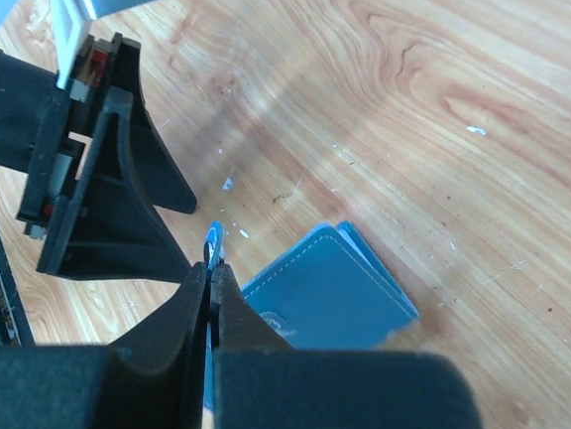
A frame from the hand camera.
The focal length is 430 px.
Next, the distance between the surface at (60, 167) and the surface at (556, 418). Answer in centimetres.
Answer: about 25.7 centimetres
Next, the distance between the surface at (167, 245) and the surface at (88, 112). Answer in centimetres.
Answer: about 8.2 centimetres
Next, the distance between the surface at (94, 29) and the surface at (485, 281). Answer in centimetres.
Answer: about 44.2 centimetres
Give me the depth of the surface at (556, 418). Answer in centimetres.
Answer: about 20.0 centimetres
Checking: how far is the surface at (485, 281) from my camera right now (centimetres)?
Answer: about 22.7 centimetres
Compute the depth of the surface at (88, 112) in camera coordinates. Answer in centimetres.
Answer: about 20.9 centimetres
